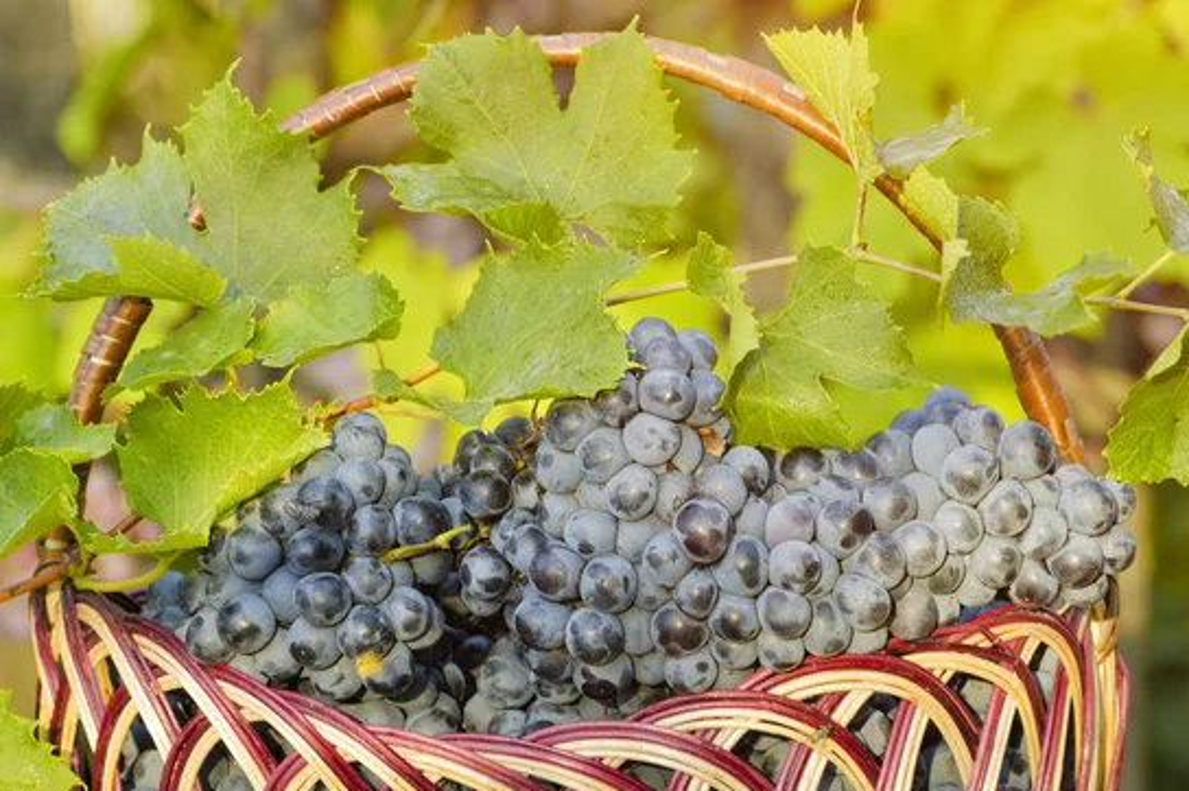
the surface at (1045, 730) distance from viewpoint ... 54.0 cm.
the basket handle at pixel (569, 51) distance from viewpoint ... 59.2 cm.
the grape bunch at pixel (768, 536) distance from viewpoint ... 54.0 cm.
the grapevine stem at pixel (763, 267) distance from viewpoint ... 56.8 cm.
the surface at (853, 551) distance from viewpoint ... 53.6 cm.
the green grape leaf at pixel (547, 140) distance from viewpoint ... 58.8 cm.
